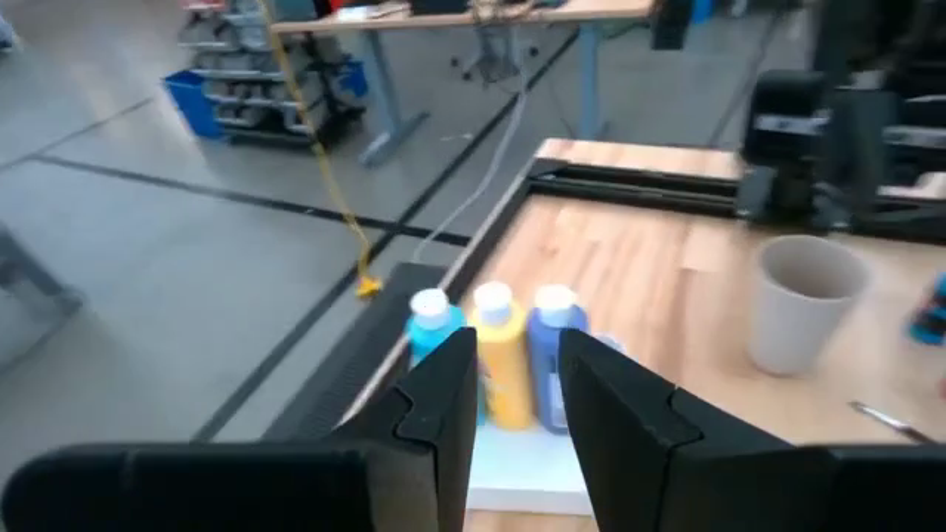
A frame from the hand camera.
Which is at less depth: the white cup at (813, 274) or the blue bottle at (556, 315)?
The blue bottle.

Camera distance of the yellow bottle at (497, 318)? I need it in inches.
Around 14.8 in.

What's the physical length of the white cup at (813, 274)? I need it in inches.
Around 5.0 in.

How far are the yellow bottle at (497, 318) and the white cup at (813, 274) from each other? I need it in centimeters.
Around 30.2 cm.

